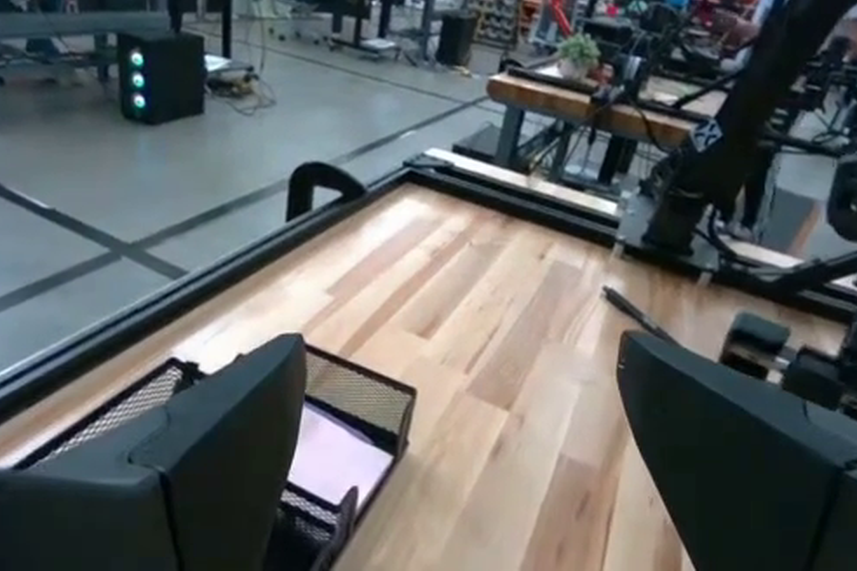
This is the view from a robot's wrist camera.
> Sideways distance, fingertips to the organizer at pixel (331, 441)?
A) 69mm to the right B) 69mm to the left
B)
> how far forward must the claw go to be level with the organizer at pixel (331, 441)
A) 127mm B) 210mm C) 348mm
B)
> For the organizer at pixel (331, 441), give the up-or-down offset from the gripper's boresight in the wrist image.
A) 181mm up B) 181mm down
B)
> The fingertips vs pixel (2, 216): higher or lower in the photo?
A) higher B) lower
B)
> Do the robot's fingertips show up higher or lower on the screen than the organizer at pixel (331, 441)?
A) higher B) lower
A)
